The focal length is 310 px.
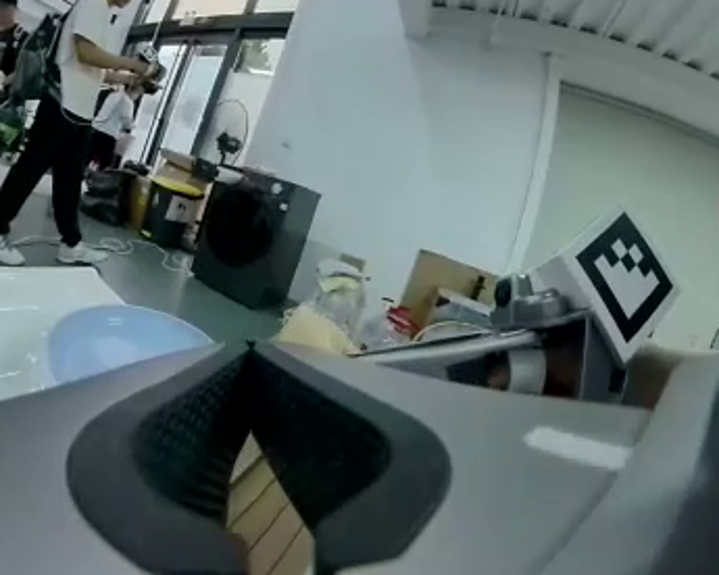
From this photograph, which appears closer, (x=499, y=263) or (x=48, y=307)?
(x=48, y=307)

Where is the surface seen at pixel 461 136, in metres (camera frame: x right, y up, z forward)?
(0.792, 1.029, 2.190)

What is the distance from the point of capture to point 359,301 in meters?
1.929

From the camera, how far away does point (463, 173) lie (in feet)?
7.348

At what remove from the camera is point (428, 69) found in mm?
2133

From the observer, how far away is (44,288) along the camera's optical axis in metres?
0.371

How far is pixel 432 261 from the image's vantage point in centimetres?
235.9

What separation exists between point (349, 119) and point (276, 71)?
0.903 meters

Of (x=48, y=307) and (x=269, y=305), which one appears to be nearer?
(x=48, y=307)

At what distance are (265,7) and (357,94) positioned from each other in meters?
1.818

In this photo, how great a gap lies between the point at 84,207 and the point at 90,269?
2.272 meters

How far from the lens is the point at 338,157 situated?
2.391 meters

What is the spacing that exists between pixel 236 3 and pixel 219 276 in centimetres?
337.5

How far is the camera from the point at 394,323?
72.55 inches

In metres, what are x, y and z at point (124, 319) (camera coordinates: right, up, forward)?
(-0.344, -0.071, 0.401)

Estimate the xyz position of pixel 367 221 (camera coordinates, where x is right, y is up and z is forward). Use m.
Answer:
(0.074, 0.487, 2.428)

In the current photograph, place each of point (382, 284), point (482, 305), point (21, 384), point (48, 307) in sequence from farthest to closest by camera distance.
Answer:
1. point (382, 284)
2. point (482, 305)
3. point (48, 307)
4. point (21, 384)

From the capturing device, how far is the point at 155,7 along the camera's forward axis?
9.091 feet

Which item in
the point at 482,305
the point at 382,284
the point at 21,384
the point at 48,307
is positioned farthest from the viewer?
the point at 382,284

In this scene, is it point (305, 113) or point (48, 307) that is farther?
point (305, 113)

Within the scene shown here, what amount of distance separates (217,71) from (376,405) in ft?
12.619

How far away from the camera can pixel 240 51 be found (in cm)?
264.0

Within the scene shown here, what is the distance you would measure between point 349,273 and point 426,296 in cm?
82.2
